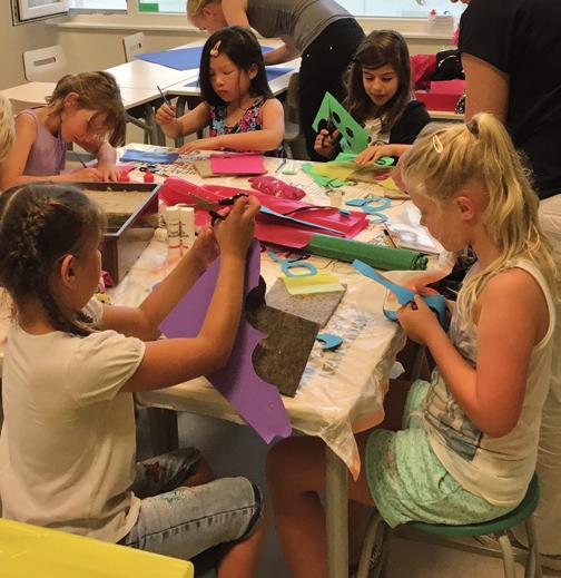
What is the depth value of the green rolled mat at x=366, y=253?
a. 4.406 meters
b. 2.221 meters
b. 2.221 meters
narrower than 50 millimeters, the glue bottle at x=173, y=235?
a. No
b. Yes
b. Yes
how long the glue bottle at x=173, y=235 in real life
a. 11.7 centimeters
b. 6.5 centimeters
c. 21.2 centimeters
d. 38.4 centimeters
a. 11.7 centimeters
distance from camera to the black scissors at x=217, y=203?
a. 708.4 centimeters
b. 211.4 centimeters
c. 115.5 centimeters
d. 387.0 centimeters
b. 211.4 centimeters
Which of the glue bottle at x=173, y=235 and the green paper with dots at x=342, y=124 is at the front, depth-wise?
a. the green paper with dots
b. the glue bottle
b. the glue bottle
